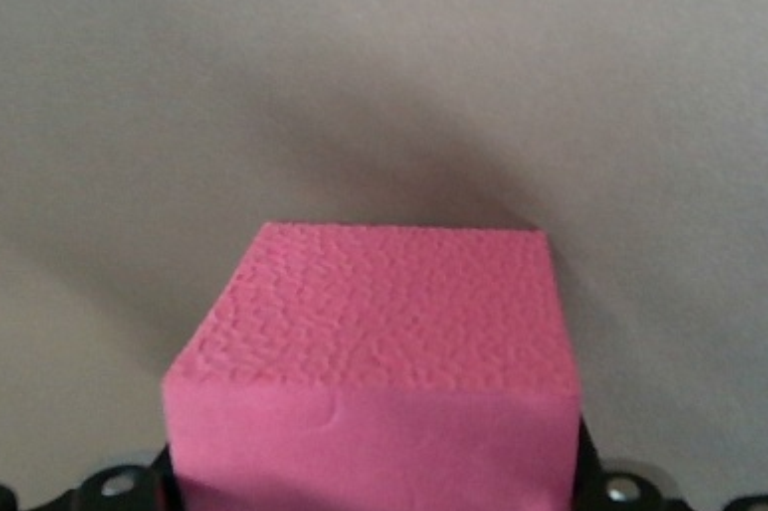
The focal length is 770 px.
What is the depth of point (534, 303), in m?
0.130
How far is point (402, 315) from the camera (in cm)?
12.6
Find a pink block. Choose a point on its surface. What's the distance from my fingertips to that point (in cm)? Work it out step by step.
Where the fingertips would meet: at (393, 439), depth ~ 16.4 cm
Pink block: at (371, 396), depth ~ 10.8 cm
Forward = object depth - fingertip depth = 10.8 - 16.4 = -5.6 cm
Right of the fingertips ~ 0.0 cm
Down from the fingertips ~ -2.7 cm
Total distance = sqrt(forward**2 + right**2 + down**2) = sqrt((-5.6)**2 + 0.0**2 + (-2.7)**2) = 6.2 cm
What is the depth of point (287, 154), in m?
0.166
